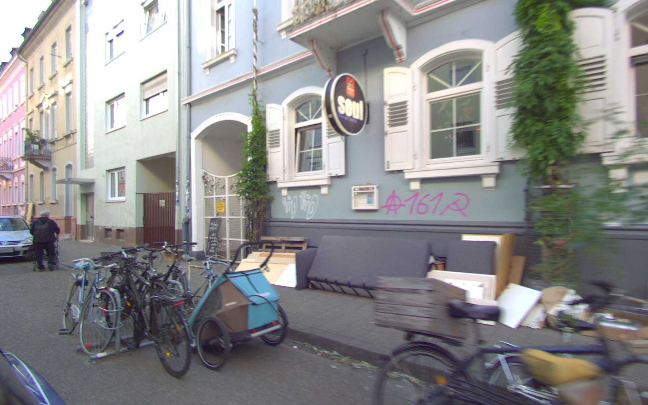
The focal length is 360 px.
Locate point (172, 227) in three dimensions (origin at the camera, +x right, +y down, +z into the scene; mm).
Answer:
(-4911, 804, 11469)

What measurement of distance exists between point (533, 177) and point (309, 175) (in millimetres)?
4184

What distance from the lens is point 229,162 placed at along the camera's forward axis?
11.2 meters

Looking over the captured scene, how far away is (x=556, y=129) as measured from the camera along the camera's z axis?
422cm

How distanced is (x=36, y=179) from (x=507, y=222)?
86.5 feet

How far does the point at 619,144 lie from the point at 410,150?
264 cm

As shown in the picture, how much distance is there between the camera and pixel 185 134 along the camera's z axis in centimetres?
1048

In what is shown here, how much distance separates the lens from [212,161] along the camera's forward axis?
1072 centimetres

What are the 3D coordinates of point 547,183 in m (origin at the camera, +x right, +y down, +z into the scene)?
(2.93, -0.24, 4.73)

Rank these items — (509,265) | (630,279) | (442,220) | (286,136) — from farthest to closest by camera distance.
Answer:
(286,136) → (442,220) → (509,265) → (630,279)

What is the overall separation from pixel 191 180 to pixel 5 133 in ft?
94.5

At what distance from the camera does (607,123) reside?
13.9ft

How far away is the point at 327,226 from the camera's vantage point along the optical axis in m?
6.94

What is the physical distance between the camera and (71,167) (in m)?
18.0

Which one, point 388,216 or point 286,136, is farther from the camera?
point 286,136

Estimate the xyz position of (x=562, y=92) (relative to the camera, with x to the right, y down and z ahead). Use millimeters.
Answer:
(2790, -1247, 4222)

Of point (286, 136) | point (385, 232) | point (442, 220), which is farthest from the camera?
point (286, 136)

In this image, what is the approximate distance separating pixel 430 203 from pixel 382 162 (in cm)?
113

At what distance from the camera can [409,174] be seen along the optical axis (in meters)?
5.81

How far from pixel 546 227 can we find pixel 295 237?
4463 mm

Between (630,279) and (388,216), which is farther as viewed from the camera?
(388,216)

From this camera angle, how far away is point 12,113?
26.7 m

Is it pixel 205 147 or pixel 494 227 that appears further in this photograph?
pixel 205 147
